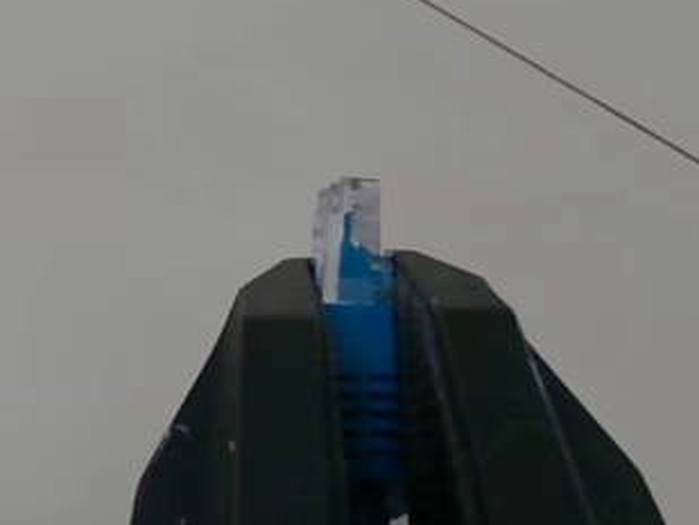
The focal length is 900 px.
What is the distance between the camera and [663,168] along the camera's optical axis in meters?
0.207

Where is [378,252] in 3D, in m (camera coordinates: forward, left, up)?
(0.094, -0.003, 0.001)

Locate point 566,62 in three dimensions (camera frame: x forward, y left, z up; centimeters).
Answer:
(22.0, -5.2, 4.9)

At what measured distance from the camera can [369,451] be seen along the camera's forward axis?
8.2 cm

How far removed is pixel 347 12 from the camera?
212 mm

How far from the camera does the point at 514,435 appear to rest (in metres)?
0.068

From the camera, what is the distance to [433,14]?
0.719ft

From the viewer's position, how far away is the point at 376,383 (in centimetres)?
8.5

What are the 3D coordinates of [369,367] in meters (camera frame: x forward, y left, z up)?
(0.085, -0.002, -0.010)

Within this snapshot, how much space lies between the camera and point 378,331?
87 mm

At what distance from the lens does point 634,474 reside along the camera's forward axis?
69mm

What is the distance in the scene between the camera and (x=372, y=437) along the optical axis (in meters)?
0.083
